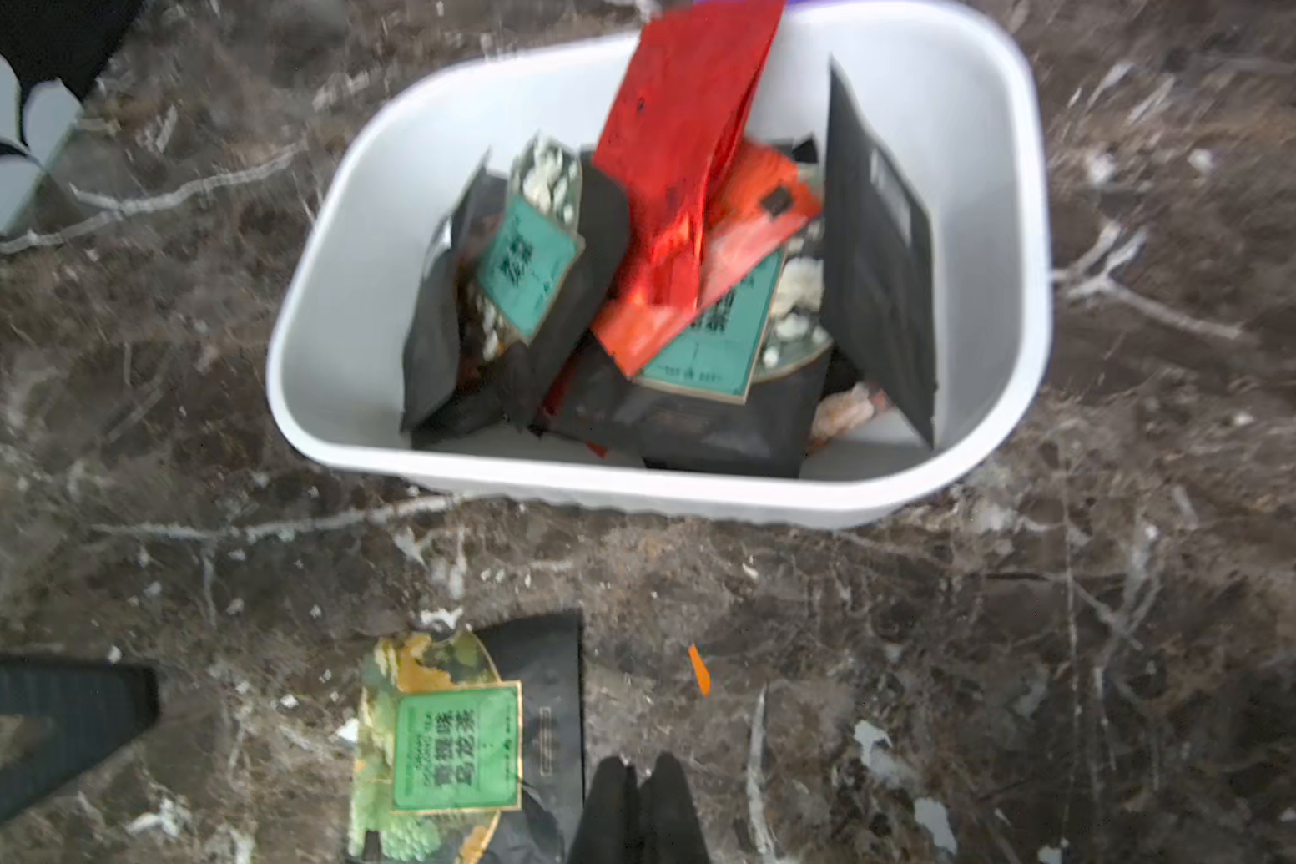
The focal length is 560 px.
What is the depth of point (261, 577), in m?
0.25
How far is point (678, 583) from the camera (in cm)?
20.2
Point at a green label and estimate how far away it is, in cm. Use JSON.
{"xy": [457, 742], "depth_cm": 20.2}
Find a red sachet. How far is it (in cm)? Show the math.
Location: (679, 113)
Edge pixels: (624, 300), (712, 0)
Apparent span = √((712 − 624)² + (300 − 0)²) = 313 px
Real span ≈ 10.4 cm
Depth = focal length × real span ÷ apparent span = 560 × 10.4 ÷ 313 = 18.6 cm
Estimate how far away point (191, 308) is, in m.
0.34
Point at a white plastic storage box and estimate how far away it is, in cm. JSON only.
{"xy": [935, 71], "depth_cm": 18.2}
